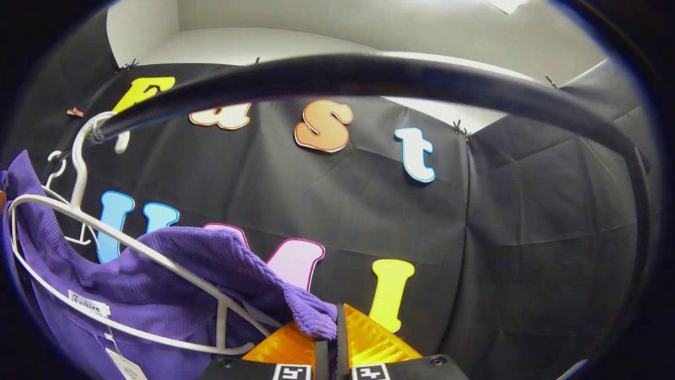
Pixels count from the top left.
How much depth separates the spot at (276, 105) from the spot at (460, 186)? -> 135 mm
camera to the spot at (506, 296) distance pls -> 534 mm
Where along the depth axis is the spot at (194, 116), counting from the camera? -> 625 mm
